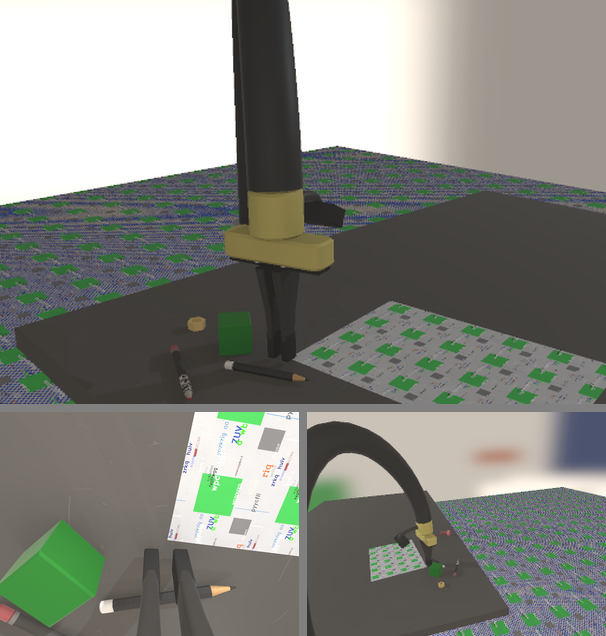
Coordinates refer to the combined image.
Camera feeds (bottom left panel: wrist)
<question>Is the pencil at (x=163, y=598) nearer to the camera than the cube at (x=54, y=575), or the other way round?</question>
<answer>cube</answer>
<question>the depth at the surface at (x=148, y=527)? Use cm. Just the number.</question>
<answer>15.2</answer>
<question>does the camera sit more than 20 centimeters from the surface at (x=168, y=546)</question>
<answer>no</answer>
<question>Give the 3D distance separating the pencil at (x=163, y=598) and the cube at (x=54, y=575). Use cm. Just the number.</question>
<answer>8.0</answer>
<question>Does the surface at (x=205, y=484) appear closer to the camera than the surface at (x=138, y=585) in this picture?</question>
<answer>yes</answer>
